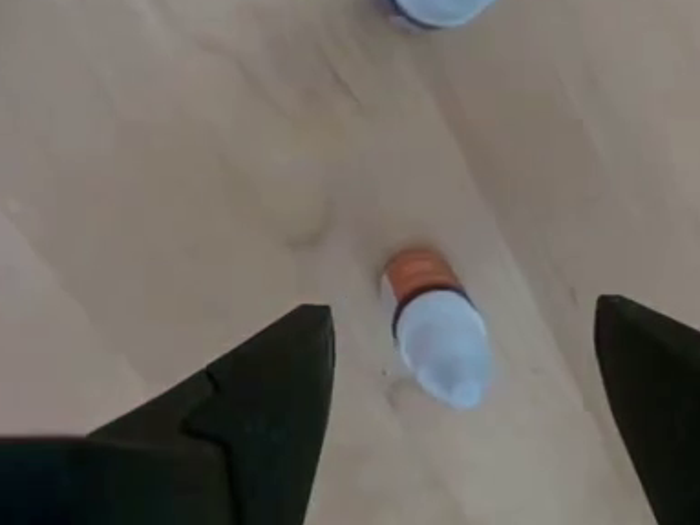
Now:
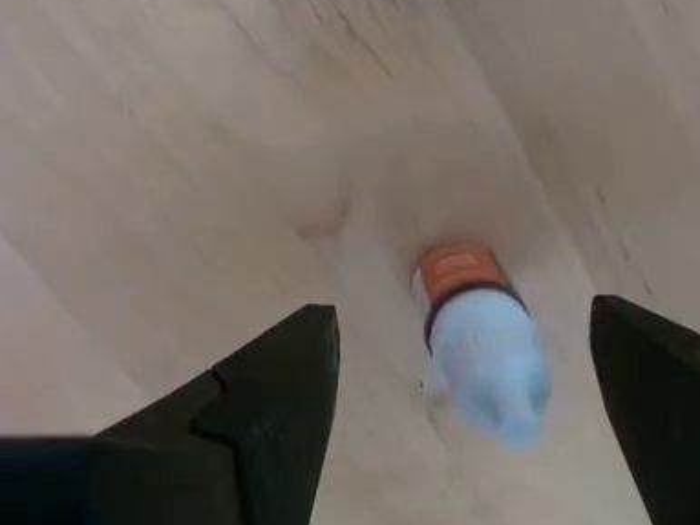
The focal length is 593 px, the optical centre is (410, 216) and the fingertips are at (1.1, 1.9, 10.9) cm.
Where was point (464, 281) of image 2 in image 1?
[426, 284]
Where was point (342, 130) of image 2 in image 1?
[325, 158]
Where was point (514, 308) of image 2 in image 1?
[465, 305]
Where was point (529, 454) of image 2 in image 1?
[474, 432]
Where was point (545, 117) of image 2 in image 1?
[491, 153]
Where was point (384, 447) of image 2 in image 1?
[350, 428]
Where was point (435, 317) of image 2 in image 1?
[401, 314]
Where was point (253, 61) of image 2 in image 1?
[253, 97]
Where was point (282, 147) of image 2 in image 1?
[274, 170]
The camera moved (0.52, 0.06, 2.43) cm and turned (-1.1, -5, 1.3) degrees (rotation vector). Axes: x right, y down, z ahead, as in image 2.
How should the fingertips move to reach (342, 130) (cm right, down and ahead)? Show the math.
Match in image 1: (325, 158)
Lens distortion: small
With the camera's turn undone = (325, 158) rotated by (1.1, 5, -1.3) degrees = (376, 148)
Shift in x = 376 - 342 = 34 px
Pixels from centre = 376 - 410 = -34 px
Depth = (focal length * move right - pixels from centre * move ahead) / shift = (593 * 0.52 - (-34) * 2.43) / 34 = (308.36 - (-82.62)) / 34 = 390.98 / 34 = 11.5 cm
Right of the camera = (x - centre x) * depth / focal length = (342 - 410) * 11.5 / 593 = -1.3 cm
Down from the camera = (y - centre y) * depth / focal length = (130 - 216) * 11.5 / 593 = -1.7 cm
From the fingertips = (right, down, depth) - fingertips = (-1.3, -1.7, 11.5) - (1.1, 1.9, 10.9) = (-2.4, -3.6, 0.6) cm
Would the fingertips close on that exact spot? no
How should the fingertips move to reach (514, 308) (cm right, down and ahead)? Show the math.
Match in image 1: (465, 305)
Lens distortion: small
With the camera's turn undone = (465, 305) rotated by (1.1, 5, -1.3) degrees = (519, 293)
Shift in y = 293 - 308 = -15 px
Pixels from centre = 293 - 216 = 77 px
Depth = (focal length * move down - pixels from centre * move ahead) / shift = (593 * 0.06 - 77 * 2.43) / (-15) = (35.58 - 187.11) / (-15) = -151.53 / (-15) = 10.1 cm
Right of the camera = (x - centre x) * depth / focal length = (514 - 410) * 10.1 / 593 = 1.8 cm
Down from the camera = (y - centre y) * depth / focal length = (308 - 216) * 10.1 / 593 = 1.6 cm
From the fingertips = (right, down, depth) - fingertips = (1.8, 1.6, 10.1) - (1.1, 1.9, 10.9) = (0.7, -0.3, -0.8) cm
Would the fingertips close on that exact spot? yes
